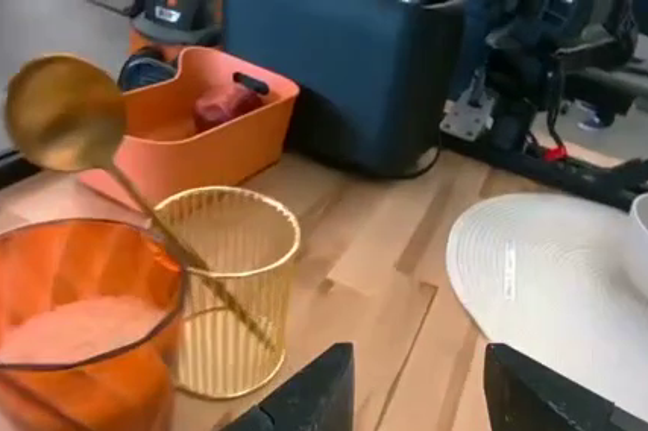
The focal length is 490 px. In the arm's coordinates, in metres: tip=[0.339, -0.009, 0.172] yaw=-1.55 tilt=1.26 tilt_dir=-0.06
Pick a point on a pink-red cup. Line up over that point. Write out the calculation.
Pink-red cup: at (58, 337)
Where the gripper would land: below the picture
Offset right in the picture ≈ -0.130 m
Offset up in the picture ≈ 0.080 m
Picture right, in the arm's axes = (cos(yaw), sin(yaw)) = (cos(-1.55), sin(-1.55)) = (0.021, -1.000)
Picture up, in the arm's axes = (-sin(yaw), cos(yaw)) = (1.000, 0.021)
Move = offset right × picture right + offset up × picture up = -0.130 × (0.021, -1.000) + 0.080 × (1.000, 0.021) = (0.077, 0.132) m
Target = tip + move = (0.339, -0.009) + (0.077, 0.132) = (0.416, 0.123) m
Distance to move = √(0.077² + 0.132²) = 0.153 m
Lined up to begin with (within 0.02 m)? 0.153 ≥ 0.02, so no
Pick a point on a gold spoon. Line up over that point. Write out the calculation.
Gold spoon: at (66, 110)
Where the gripper would land: below the picture
Offset right in the picture ≈ -0.141 m
Offset up in the picture ≈ 0.133 m
Picture right, in the arm's axes = (cos(yaw), sin(yaw)) = (cos(-1.55), sin(-1.55)) = (0.021, -1.000)
Picture up, in the arm's axes = (-sin(yaw), cos(yaw)) = (1.000, 0.021)
Move = offset right × picture right + offset up × picture up = -0.141 × (0.021, -1.000) + 0.133 × (1.000, 0.021) = (0.130, 0.144) m
Target = tip + move = (0.339, -0.009) + (0.130, 0.144) = (0.469, 0.135) m
Distance to move = √(0.130² + 0.144²) = 0.194 m
Lined up to begin with (within 0.02 m)? 0.194 ≥ 0.02, so no
